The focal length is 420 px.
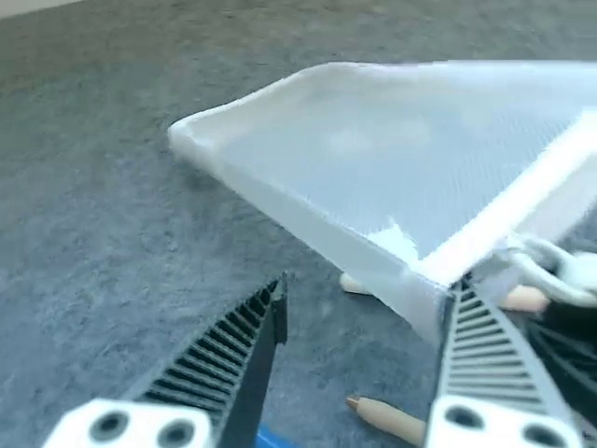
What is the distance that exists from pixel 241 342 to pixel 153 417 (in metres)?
0.03

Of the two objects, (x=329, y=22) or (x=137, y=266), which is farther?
(x=329, y=22)

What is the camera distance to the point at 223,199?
0.993 feet

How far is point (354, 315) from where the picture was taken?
9.33 inches

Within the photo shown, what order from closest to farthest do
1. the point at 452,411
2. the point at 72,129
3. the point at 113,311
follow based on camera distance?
the point at 452,411
the point at 113,311
the point at 72,129

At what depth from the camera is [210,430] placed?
2.97 inches

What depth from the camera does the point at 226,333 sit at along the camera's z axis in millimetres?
106

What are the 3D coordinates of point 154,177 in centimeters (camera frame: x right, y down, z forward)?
(-11.1, -4.5, 32.7)

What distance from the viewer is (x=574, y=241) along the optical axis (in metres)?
0.25

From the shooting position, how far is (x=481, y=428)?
0.07 metres

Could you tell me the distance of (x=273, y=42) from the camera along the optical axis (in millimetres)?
418

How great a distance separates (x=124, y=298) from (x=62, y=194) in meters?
0.12

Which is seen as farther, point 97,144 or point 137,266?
point 97,144

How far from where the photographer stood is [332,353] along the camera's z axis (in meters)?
0.23

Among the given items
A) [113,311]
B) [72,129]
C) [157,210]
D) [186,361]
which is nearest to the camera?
[186,361]

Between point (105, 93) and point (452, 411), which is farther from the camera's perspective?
point (105, 93)

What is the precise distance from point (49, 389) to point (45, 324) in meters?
0.04

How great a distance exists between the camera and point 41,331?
0.26m

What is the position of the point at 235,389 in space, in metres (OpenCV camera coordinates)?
(-0.013, 0.032, 0.089)

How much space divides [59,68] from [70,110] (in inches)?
3.13

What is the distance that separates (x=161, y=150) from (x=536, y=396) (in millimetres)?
324

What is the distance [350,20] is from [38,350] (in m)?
0.39

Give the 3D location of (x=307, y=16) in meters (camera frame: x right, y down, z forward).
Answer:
(0.010, -0.226, 0.435)
